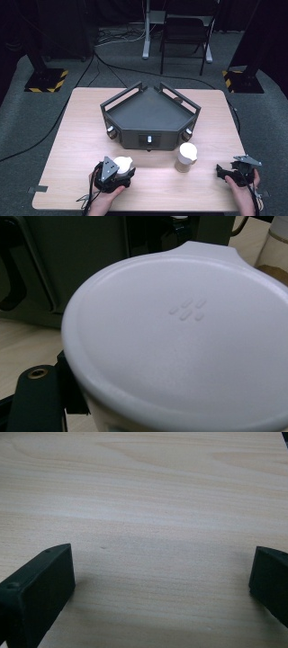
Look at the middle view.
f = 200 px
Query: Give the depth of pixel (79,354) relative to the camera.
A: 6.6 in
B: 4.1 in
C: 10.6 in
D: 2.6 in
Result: D
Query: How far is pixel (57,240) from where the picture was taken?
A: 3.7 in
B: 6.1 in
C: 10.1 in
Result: B
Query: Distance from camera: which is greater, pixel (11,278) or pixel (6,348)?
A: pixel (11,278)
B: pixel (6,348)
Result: B
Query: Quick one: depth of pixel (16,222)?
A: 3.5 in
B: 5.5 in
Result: B
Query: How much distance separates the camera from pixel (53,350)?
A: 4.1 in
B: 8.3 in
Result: B
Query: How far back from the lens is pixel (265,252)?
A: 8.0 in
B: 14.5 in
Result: A
